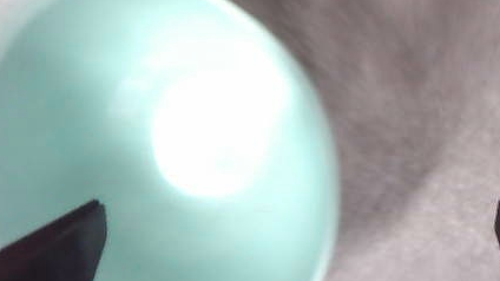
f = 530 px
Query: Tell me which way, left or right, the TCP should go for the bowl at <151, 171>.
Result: left
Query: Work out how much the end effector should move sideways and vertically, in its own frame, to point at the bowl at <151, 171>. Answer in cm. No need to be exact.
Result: left by 6, then down by 3
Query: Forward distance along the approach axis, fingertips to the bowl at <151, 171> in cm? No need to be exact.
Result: 7
